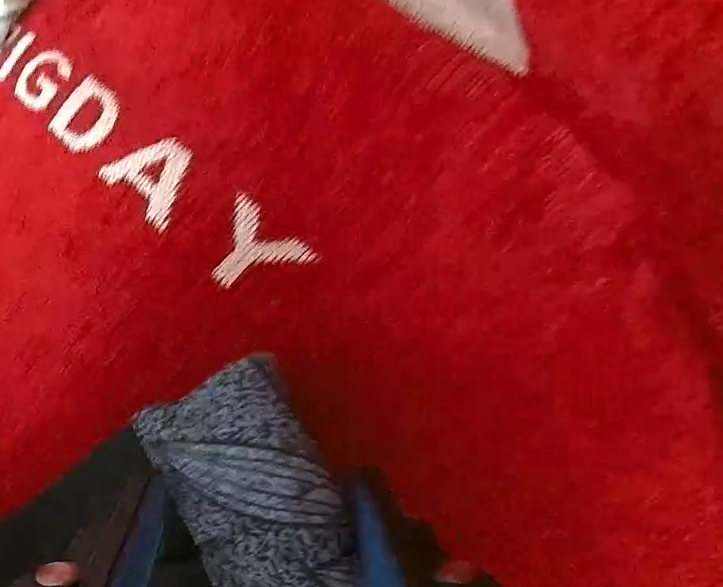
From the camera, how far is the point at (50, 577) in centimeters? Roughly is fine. Approx. 6 cm.
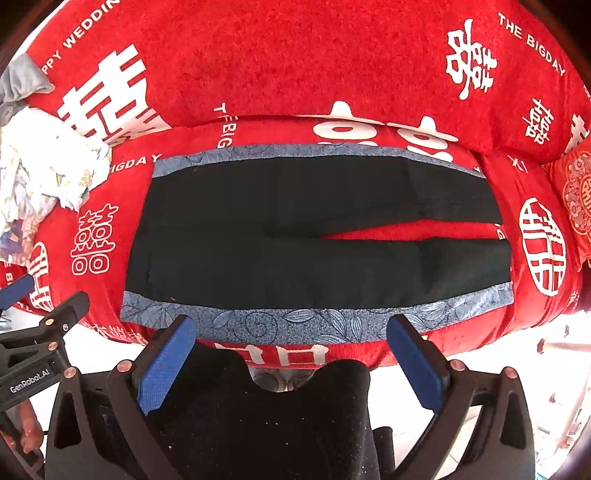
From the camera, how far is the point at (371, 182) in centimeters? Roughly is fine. Approx. 37 cm.
